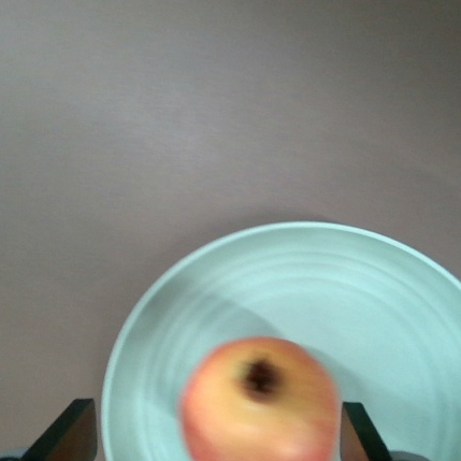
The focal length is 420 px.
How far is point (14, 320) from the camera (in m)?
0.271
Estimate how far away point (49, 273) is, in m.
0.266
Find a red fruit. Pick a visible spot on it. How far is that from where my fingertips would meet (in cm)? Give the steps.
Where the fingertips would meet: at (222, 410), depth ≈ 16.4 cm
Red fruit: at (263, 435), depth ≈ 18.4 cm
Ahead = object depth - fingertip depth = 18.4 - 16.4 = 2.0 cm
Right of the fingertips ≈ 1.7 cm
Down from the fingertips ≈ 1.9 cm
Distance = √(ahead² + right² + down²) = √(2.0² + 1.7² + 1.9²) = 3.2 cm
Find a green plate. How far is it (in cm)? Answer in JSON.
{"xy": [408, 323], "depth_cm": 23.2}
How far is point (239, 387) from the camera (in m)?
0.194
